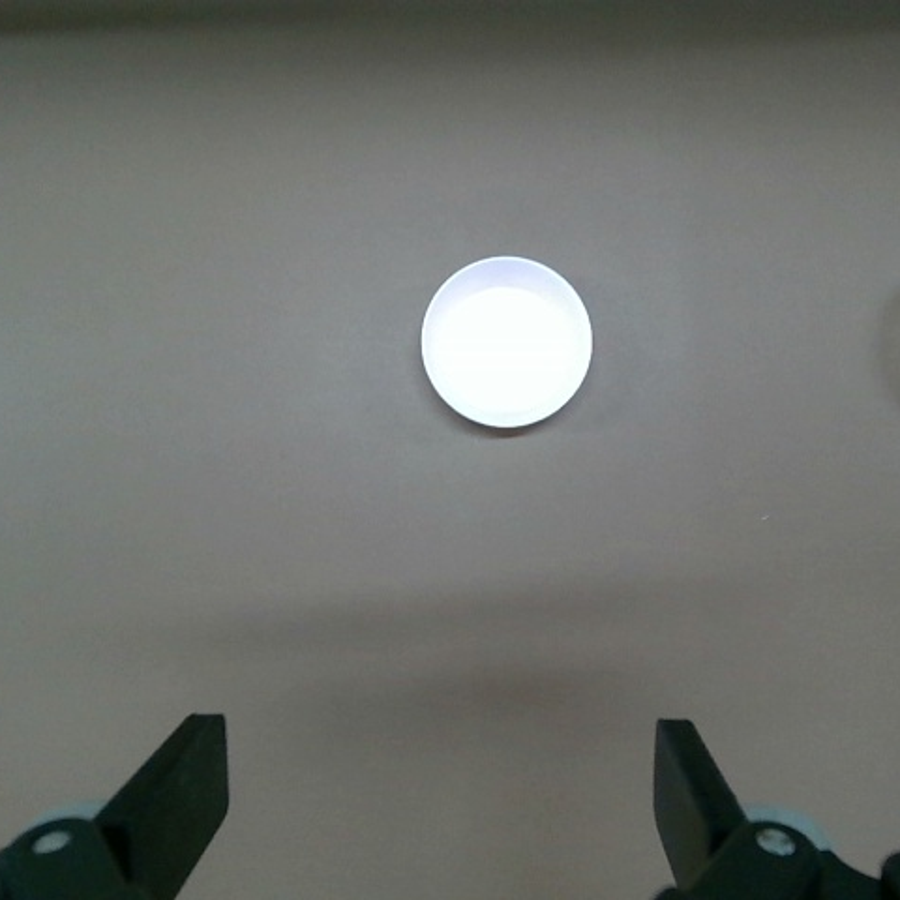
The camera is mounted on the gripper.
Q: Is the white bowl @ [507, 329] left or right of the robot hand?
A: Right.
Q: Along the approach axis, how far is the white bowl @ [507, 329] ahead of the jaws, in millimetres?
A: 393 mm.
